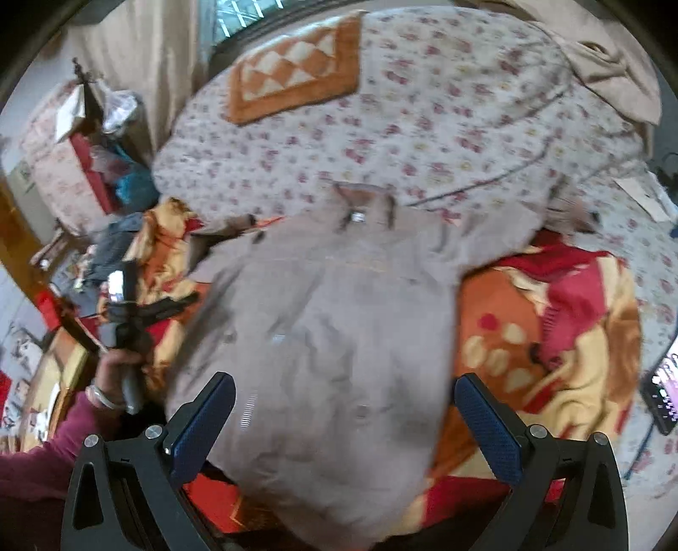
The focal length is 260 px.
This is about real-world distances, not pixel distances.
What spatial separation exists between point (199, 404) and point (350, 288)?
321 mm

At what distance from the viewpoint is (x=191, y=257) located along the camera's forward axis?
559 millimetres

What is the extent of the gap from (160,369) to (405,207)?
576 mm

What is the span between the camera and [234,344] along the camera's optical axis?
347 mm

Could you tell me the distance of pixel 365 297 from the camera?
0.368 meters

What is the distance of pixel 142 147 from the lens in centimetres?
96.9

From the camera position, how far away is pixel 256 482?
0.213m

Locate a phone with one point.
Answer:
(663,391)

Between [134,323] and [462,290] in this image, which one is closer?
[134,323]

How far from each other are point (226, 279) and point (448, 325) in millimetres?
396

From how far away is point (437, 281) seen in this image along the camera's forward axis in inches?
12.96

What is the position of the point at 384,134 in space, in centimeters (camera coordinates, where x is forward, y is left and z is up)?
(48.8, -9.7, 36.5)

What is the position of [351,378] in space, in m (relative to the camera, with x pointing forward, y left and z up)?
(0.272, -0.012, -0.084)

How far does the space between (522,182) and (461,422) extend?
0.466 m

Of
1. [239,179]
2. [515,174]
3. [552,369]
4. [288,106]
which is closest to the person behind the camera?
[552,369]

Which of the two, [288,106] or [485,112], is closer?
[485,112]

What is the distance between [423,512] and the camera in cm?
16.7

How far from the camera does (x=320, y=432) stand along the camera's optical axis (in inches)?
9.26
